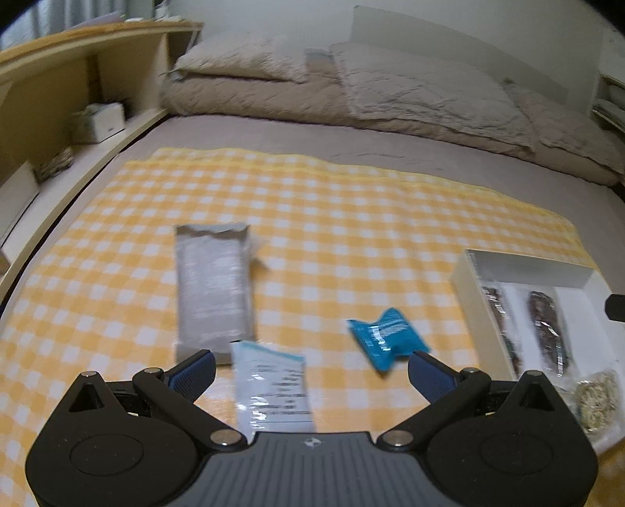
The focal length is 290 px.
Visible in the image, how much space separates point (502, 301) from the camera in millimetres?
320

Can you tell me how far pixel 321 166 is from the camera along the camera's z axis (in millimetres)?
507

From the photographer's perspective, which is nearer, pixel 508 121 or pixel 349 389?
pixel 349 389

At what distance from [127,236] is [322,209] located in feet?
0.91

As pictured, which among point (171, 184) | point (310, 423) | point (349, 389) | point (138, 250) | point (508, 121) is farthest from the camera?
point (508, 121)

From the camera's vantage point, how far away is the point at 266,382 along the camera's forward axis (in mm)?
202

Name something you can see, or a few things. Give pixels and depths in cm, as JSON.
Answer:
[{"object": "pale blue-white packet", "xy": [274, 390], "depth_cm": 19.8}, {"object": "bright blue packet", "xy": [385, 337], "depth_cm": 26.6}, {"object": "grey pouch", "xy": [213, 289], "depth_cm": 24.8}, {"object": "yellow checked cloth", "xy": [313, 203], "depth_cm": 43.0}]

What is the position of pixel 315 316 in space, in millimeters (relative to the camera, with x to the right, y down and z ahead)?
(3, 32, 291)

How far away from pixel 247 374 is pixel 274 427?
0.149ft

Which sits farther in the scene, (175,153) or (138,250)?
(175,153)

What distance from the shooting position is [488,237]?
0.42m

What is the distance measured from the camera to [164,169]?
1.460ft

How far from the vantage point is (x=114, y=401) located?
0.07m

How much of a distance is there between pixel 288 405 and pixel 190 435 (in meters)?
0.14

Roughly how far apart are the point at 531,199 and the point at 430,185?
0.32 metres

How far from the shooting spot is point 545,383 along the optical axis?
0.228 ft

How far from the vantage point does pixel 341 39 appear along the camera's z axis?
0.80 m

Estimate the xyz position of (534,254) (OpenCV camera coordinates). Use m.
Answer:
(0.394, -0.054, 0.406)
